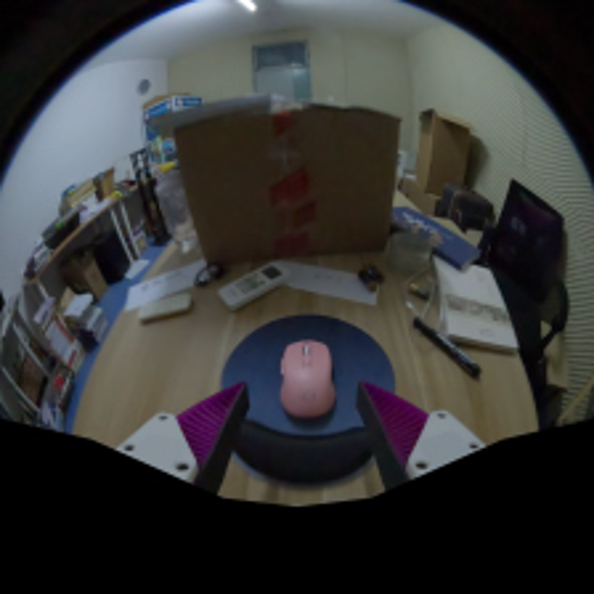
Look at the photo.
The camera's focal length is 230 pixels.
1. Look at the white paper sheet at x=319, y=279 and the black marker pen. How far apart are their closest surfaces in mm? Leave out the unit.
82
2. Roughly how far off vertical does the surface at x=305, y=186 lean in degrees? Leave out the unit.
1
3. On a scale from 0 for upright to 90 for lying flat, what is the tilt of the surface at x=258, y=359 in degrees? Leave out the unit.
90
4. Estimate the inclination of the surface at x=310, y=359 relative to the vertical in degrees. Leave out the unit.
76
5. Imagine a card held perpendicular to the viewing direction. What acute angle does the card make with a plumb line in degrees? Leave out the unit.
42
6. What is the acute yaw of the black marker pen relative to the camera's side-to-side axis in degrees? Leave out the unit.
55
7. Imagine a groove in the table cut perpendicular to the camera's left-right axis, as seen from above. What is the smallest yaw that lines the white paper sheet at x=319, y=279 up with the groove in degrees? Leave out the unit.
66
